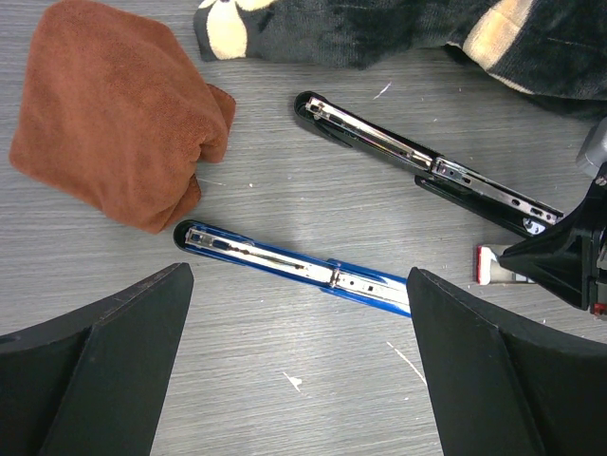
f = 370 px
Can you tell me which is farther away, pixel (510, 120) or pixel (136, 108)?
Pixel (510, 120) lies farther out.

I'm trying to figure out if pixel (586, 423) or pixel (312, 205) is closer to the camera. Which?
That's pixel (586, 423).

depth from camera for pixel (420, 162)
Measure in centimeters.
Close to 34.5 cm.

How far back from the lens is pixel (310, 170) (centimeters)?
Looks like 35.4 cm.

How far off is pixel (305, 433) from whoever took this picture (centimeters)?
The camera is 34.9 cm from pixel (305, 433).

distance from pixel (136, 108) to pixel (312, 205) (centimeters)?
~17.1 cm

